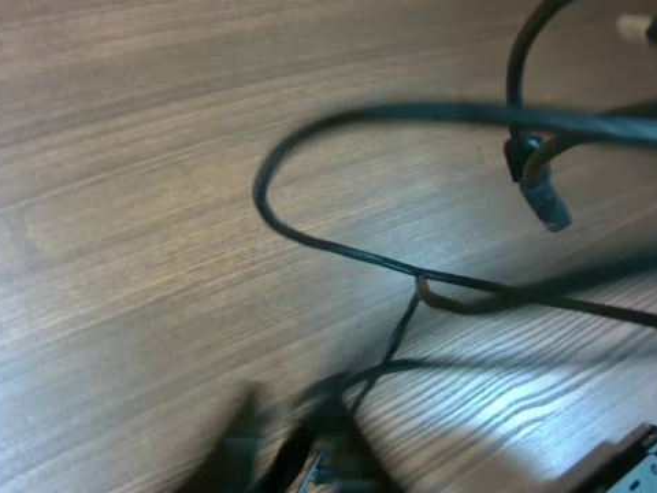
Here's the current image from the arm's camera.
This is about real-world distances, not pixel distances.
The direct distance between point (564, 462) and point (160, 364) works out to 42.7 centimetres.
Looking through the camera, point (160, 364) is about 34.5 centimetres away.
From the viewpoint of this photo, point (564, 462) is 48.1 centimetres away.
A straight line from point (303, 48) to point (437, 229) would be 22.5 centimetres long.
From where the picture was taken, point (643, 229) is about 57.8 centimetres away.
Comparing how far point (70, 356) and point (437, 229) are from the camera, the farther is point (437, 229).
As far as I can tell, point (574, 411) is 49.5 centimetres from the camera.
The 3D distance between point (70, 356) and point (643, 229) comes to 65.2 centimetres.
